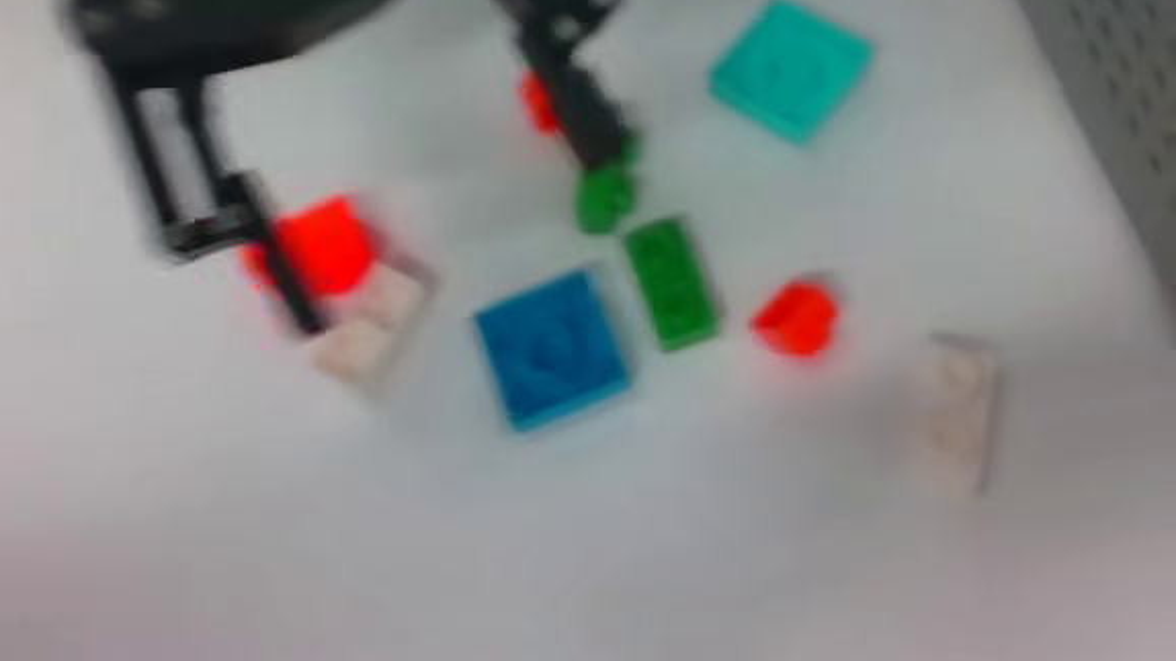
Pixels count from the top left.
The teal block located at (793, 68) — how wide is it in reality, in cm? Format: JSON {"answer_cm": 3.3}
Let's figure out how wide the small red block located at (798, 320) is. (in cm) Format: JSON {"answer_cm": 1.8}
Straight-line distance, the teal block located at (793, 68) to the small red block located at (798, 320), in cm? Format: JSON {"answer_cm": 7.4}
